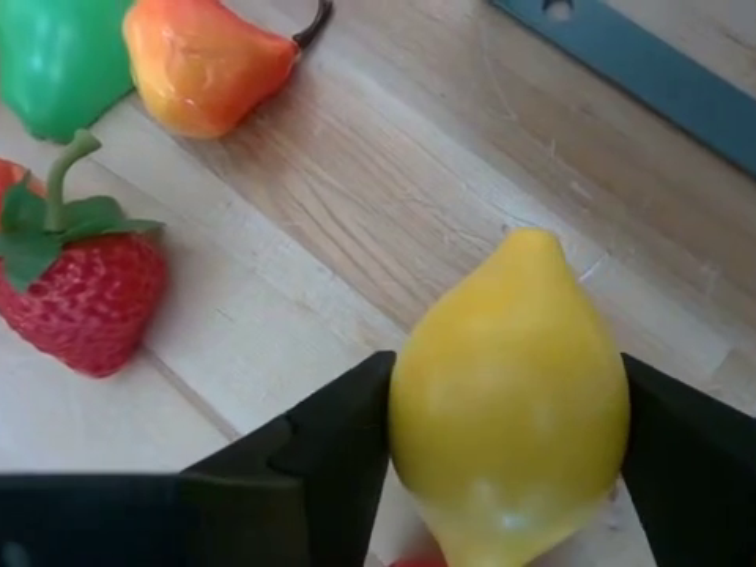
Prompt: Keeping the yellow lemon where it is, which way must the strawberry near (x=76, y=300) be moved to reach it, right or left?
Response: right

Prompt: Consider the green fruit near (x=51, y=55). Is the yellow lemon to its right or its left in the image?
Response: right

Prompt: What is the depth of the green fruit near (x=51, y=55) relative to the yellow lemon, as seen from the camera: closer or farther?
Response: farther

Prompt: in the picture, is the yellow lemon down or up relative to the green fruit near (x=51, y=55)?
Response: down

